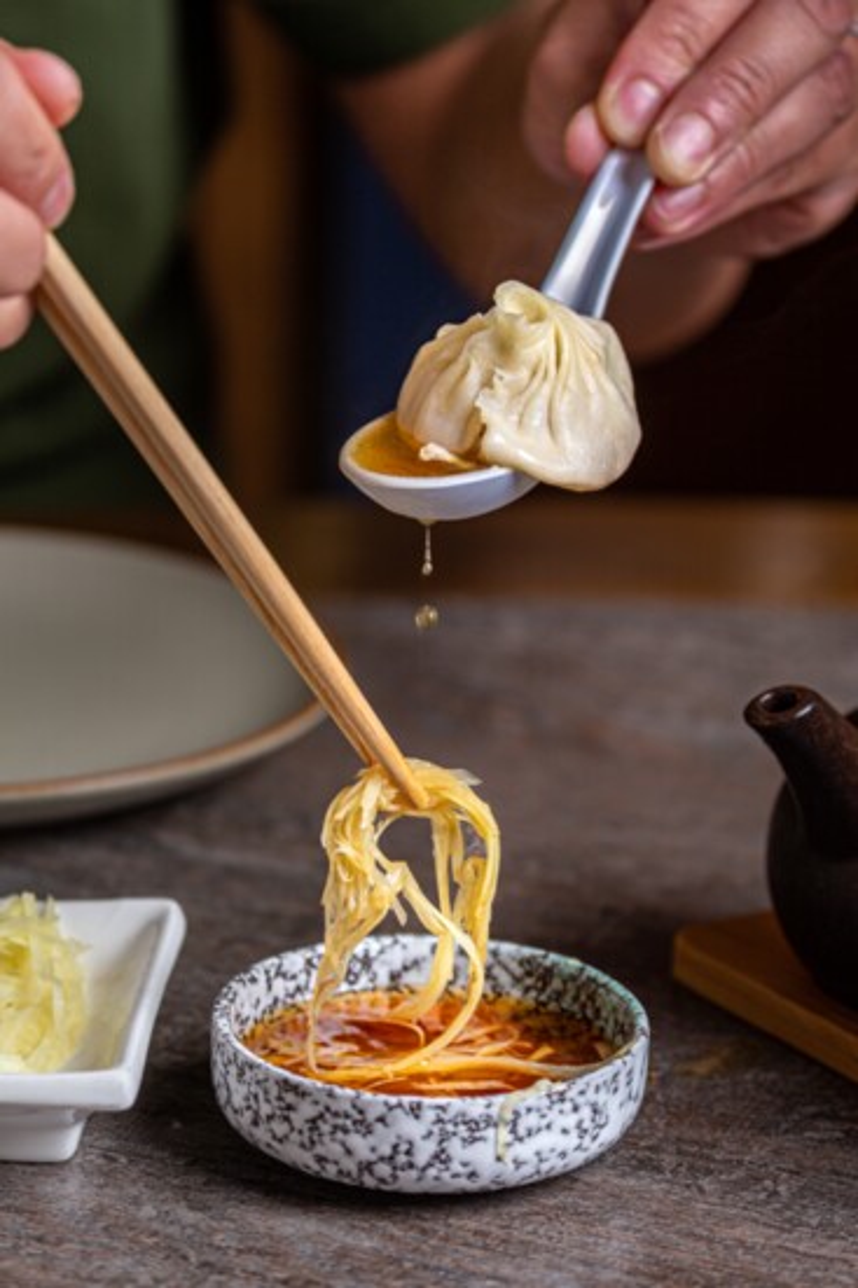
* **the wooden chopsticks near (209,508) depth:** 70.9 centimetres
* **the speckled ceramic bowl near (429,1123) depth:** 66.7 centimetres
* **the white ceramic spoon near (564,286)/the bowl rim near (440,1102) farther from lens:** the white ceramic spoon
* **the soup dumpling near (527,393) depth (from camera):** 74.2 centimetres
